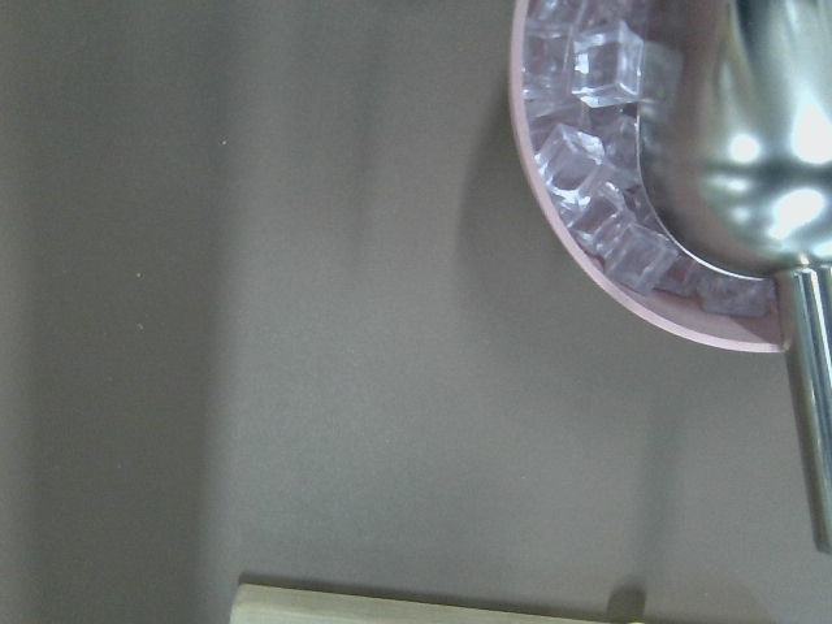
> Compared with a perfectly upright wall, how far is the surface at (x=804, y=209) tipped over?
62°
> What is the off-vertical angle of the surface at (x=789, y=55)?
52°
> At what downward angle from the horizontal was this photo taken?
77°
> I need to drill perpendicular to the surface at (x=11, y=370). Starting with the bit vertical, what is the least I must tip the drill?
0°
